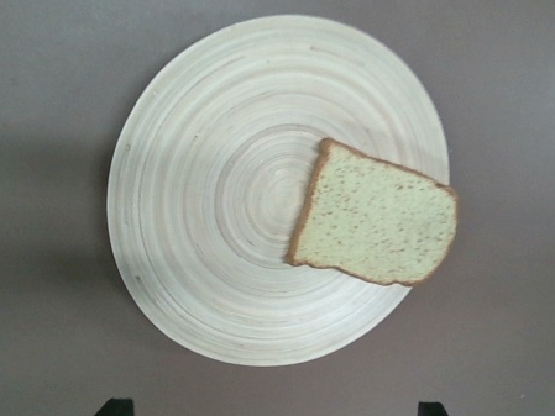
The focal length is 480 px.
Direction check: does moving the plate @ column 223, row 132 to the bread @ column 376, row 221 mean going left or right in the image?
right
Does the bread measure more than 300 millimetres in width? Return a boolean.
False
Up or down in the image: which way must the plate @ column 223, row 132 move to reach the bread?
down
